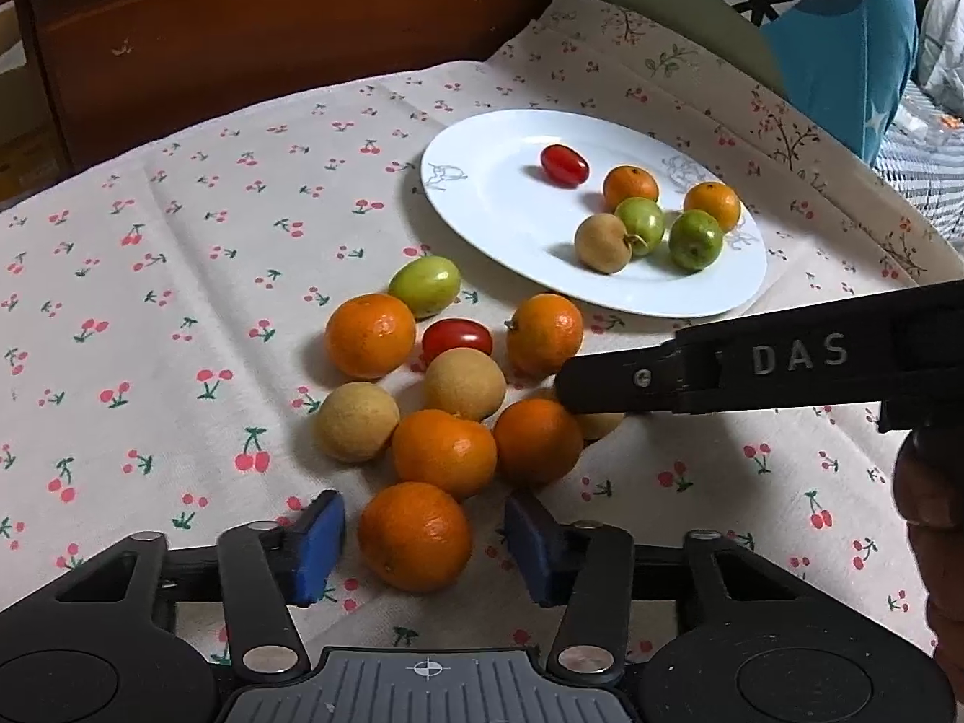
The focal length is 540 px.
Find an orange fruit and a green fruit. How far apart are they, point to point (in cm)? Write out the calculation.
Orange fruit: at (414, 536), depth ≈ 13.8 cm
Green fruit: at (426, 282), depth ≈ 21.8 cm
Difference across the image ≈ 8.0 cm
Depth difference = 21.8 − 13.8 = 8.0 cm
Straight-line distance = √(difference across the image² + depth difference²) = √(8.0² + 8.0²) = 11.3 cm
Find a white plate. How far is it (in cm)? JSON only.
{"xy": [482, 174], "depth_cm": 29.3}
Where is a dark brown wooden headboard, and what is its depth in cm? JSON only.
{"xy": [166, 22], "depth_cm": 29.3}
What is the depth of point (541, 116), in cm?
34.1
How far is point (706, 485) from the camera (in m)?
0.181
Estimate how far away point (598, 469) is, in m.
0.185
